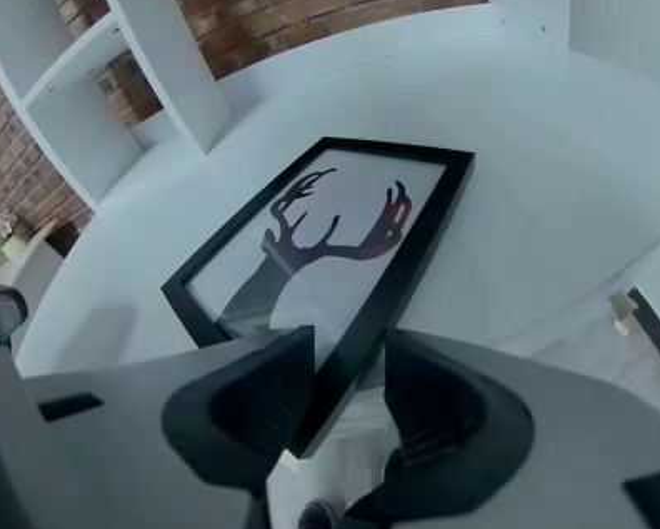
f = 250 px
1. Depth to the desk located at (559, 192), please. Give it in centimetres. Round it.
Approx. 13 cm
2. Depth to the surface at (452, 249), please. Give it in centimetres. Round it.
Approx. 14 cm
3. Depth to the surface at (379, 301), please. Give it in centimetres. Round it.
Approx. 13 cm
4. Depth to the surface at (545, 124), please. Give it in centimetres. Round it.
Approx. 16 cm
5. Depth to the surface at (170, 69), please. Give it in centimetres. Round it.
Approx. 28 cm
6. Depth to the surface at (520, 40), please. Give it in centimetres. Round it.
Approx. 30 cm
7. Depth reading at the surface at (294, 97)? Give it in centimetres. Round it.
Approx. 40 cm
8. Tell me the distance from the viewpoint to the surface at (242, 259). Give it in centimetres. Round it.
Approx. 17 cm
